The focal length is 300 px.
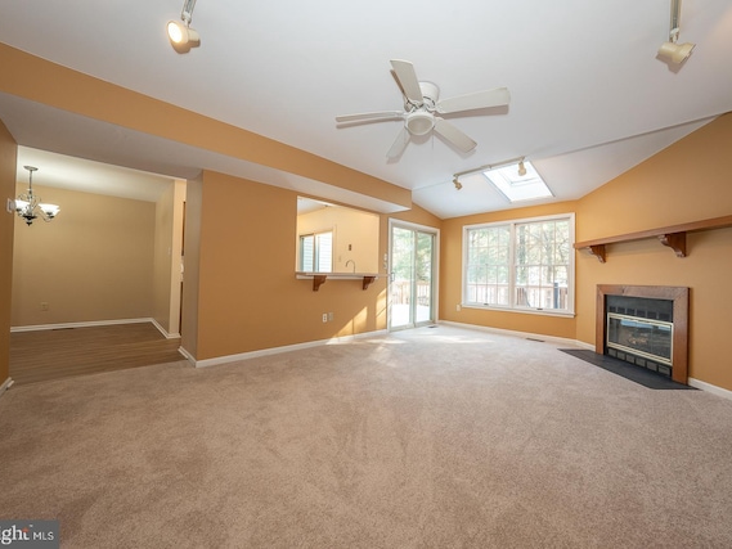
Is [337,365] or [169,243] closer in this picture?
[337,365]

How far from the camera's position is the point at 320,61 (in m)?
2.13

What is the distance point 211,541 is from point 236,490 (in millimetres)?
294

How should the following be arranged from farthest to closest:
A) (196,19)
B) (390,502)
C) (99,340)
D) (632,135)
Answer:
1. (99,340)
2. (632,135)
3. (196,19)
4. (390,502)

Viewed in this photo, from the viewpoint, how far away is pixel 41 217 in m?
5.81

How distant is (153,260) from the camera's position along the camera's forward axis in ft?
22.7

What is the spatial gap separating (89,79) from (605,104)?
160 inches

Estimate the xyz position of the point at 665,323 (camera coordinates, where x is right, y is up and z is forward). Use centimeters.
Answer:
(338, -55, 320)

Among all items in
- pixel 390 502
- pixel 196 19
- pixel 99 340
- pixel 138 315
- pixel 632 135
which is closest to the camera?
pixel 390 502

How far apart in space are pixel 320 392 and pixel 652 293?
12.6 feet

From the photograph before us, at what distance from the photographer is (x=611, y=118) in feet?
8.51

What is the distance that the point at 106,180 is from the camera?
5.45 m

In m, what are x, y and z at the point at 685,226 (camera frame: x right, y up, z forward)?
(3.05, 0.45, 2.69)

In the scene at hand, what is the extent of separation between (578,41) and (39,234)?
27.4 ft

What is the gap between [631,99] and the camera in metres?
2.31

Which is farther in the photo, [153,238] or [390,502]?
[153,238]

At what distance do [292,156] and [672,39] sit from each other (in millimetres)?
3184

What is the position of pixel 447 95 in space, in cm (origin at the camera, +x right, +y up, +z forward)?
(67, 145, 240)

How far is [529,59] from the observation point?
1989 millimetres

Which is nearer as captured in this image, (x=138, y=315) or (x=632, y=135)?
(x=632, y=135)

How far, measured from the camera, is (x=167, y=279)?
5.52 m

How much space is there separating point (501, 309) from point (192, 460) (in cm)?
524

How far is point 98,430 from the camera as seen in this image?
2.15 metres
